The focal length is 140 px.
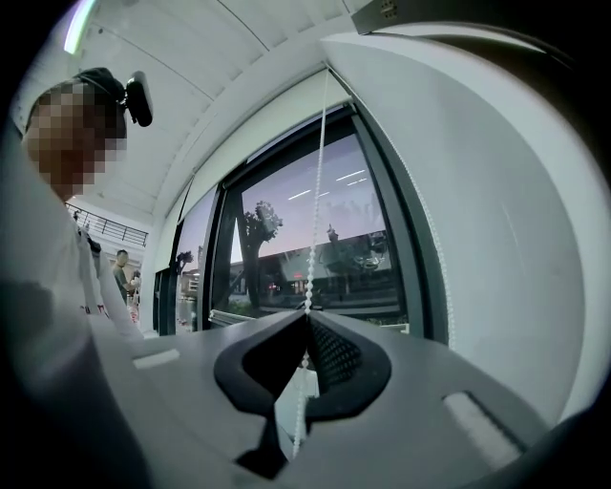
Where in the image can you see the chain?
(316, 191)

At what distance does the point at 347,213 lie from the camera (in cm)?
40.0

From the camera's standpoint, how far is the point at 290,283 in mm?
443

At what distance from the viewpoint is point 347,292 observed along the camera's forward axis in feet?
1.15

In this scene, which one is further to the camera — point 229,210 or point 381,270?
point 229,210

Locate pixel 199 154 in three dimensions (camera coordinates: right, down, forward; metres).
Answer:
(-1.172, -0.938, 1.171)

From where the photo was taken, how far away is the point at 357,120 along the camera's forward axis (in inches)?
15.97

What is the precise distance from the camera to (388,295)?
0.29m

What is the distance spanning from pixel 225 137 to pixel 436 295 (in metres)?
1.66

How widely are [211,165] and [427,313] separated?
5.015ft

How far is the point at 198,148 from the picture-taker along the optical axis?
3.714ft

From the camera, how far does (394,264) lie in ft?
1.00

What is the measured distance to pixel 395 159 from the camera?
0.962 ft

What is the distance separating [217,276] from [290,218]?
48.2cm

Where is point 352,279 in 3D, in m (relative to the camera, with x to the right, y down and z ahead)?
(0.110, 0.094, 0.351)

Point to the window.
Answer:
(278, 249)

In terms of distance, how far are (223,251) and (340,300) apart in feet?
1.97

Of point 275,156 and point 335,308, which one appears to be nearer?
point 335,308

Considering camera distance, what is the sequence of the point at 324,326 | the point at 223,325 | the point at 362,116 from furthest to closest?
the point at 223,325 → the point at 362,116 → the point at 324,326
